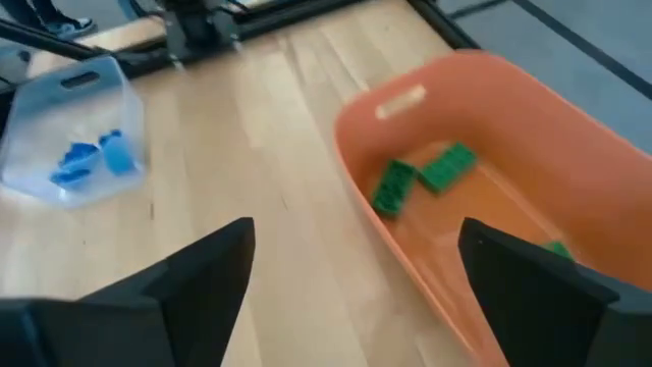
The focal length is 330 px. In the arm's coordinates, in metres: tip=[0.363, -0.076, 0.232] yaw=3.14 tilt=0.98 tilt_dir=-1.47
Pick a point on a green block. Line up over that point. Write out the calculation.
Green block: at (397, 181)
Where the gripper would land: (375, 347)
Error right in the picture ≈ 0.039 m
Error up in the picture ≈ 0.164 m
Picture right, in the arm's axes = (cos(yaw), sin(yaw)) = (cos(3.14), sin(3.14)) = (-1.000, 0.002)
Picture up, in the arm's axes = (-sin(yaw), cos(yaw)) = (-0.002, -1.000)
Move = error right × picture right + error up × picture up = 0.039 × (-1.000, 0.002) + 0.164 × (-0.002, -1.000) = (-0.039, -0.164) m
Target = tip + move = (0.363, -0.076) + (-0.039, -0.164) = (0.324, -0.240) m
Length of the move = √((-0.039)² + (-0.164)²) = 0.169 m
Already lined up (within 0.02 m)? 0.169 ≥ 0.02, so no
